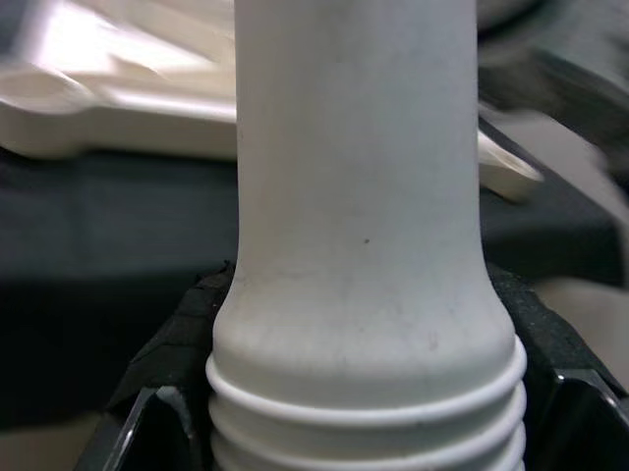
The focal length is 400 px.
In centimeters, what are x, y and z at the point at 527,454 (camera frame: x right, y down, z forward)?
(3.3, 3.5, 6.3)

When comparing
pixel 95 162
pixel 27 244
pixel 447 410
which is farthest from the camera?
pixel 95 162

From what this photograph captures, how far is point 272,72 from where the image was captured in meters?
0.056

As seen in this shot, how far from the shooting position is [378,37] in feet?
0.171

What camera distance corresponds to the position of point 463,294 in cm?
5.8

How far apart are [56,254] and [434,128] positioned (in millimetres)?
201

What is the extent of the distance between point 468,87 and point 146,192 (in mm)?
231

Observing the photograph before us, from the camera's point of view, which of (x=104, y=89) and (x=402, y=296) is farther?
(x=104, y=89)

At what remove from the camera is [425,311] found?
2.18 inches

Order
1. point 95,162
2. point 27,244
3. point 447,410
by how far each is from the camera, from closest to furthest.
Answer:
1. point 447,410
2. point 27,244
3. point 95,162

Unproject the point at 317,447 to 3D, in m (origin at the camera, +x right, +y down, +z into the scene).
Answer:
(0.000, 0.028, 0.053)

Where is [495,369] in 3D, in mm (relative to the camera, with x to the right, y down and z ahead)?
(25, 19, 57)

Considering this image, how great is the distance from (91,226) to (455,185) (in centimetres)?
21.1

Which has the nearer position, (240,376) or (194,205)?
(240,376)

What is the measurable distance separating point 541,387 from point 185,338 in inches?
2.24

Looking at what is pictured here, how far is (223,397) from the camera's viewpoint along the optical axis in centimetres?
5.8

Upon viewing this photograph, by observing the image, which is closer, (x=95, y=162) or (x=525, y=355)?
(x=525, y=355)

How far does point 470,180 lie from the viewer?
0.060m

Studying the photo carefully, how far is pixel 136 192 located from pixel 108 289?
0.075m

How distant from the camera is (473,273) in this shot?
6.0 cm

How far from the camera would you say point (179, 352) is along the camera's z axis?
0.064 m

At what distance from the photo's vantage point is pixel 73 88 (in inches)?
10.08

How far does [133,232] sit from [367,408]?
0.203 meters
